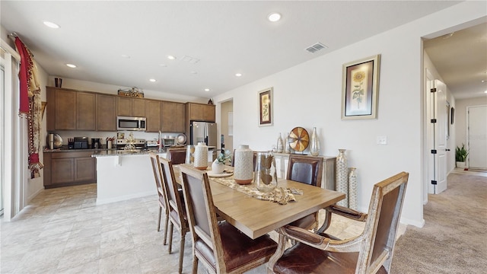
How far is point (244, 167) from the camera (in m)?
1.660
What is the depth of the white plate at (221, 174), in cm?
205.1
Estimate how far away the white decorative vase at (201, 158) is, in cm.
223.2
